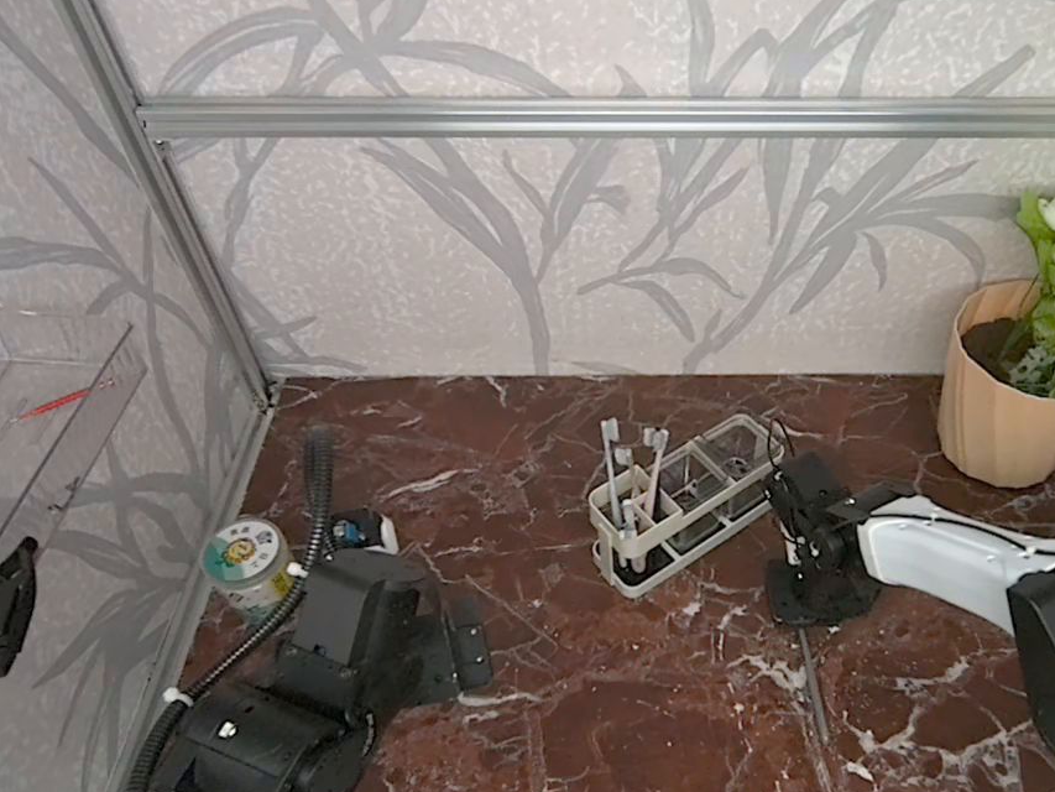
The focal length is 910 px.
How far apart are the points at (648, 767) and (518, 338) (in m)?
0.60
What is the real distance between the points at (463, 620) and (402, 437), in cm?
56.0
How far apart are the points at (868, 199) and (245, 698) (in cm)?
86.3
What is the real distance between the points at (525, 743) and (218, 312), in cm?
66.1
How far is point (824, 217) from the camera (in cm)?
108.9
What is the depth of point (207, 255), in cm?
108.1
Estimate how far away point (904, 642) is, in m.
0.99
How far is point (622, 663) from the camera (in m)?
0.97
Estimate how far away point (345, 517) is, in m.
0.64
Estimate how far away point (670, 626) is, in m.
1.00
